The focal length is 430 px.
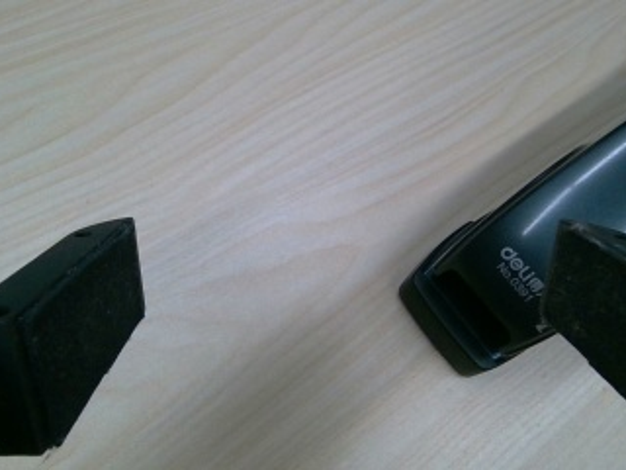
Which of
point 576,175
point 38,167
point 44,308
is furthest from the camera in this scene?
point 38,167

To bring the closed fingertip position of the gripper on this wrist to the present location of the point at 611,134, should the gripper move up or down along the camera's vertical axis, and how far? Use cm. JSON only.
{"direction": "up", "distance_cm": 3.8}

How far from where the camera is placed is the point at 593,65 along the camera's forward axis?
24.9 cm

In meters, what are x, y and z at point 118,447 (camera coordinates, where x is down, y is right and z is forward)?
(0.073, -0.067, 0.145)

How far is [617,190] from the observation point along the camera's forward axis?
144 mm

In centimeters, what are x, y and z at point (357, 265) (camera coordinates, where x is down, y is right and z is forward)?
(1.3, 1.9, 18.2)

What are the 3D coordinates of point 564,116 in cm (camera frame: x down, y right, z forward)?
(-6.4, 13.7, 23.0)

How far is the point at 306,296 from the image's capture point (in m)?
0.174

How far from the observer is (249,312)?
0.169 meters

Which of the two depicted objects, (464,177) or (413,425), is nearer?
(413,425)

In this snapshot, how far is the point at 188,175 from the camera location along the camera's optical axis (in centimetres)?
19.0

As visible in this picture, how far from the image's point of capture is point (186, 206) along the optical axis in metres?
0.184

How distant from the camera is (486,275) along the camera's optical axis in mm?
141

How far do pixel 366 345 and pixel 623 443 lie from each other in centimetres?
10.6

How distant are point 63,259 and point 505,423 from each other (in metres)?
0.162

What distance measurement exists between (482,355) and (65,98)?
21.3 centimetres

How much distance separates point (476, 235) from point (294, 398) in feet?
0.289

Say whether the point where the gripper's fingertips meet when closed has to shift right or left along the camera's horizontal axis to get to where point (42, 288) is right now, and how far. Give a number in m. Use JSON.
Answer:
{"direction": "left", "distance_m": 0.051}

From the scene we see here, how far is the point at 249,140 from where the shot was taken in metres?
0.201

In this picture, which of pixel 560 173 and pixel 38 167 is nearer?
pixel 560 173

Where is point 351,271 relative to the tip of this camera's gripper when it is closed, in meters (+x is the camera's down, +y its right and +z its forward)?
(0.013, 0.006, 0.069)

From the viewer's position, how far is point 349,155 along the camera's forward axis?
0.204m

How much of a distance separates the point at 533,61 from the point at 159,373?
0.254 meters

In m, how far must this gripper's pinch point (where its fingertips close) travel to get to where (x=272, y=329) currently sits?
0.071

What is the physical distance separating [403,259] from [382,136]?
0.213 ft

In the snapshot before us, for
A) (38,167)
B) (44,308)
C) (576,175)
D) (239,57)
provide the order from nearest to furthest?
(44,308) → (576,175) → (38,167) → (239,57)
